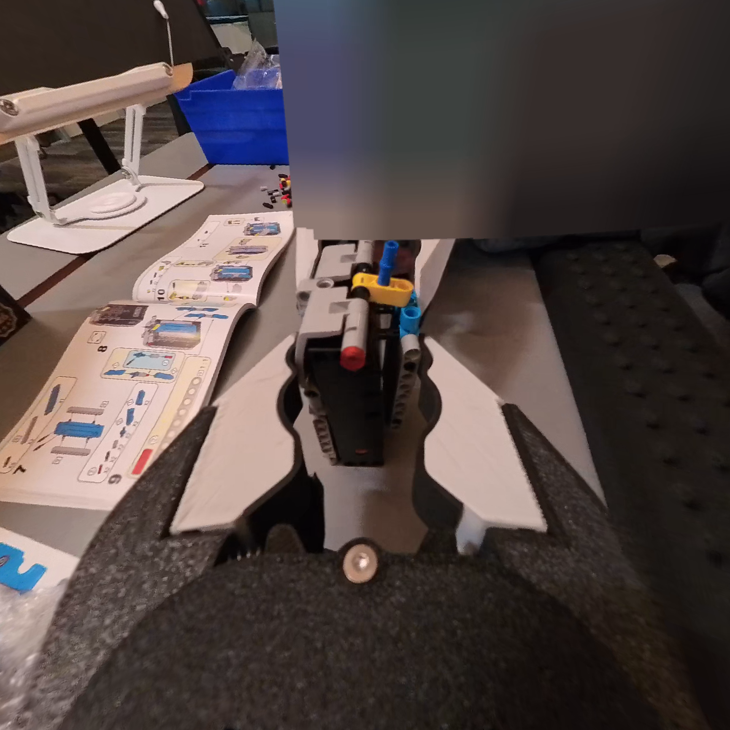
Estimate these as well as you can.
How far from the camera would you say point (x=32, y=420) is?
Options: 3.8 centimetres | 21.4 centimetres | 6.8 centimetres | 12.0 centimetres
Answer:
21.4 centimetres
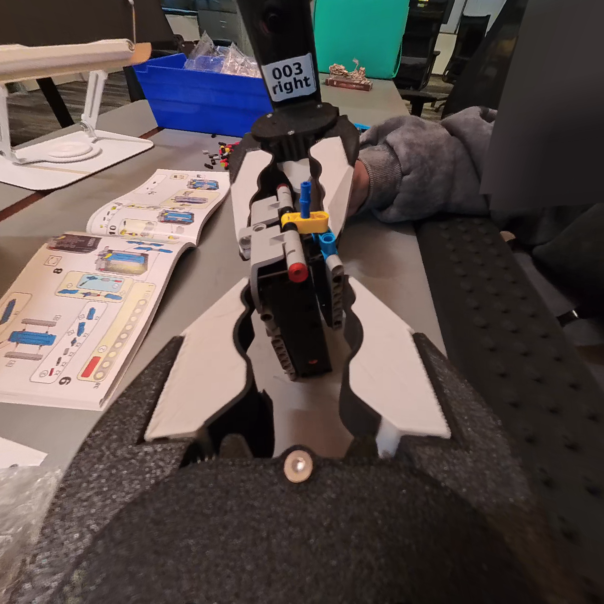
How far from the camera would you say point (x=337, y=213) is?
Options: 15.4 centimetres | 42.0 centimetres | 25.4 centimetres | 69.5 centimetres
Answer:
15.4 centimetres
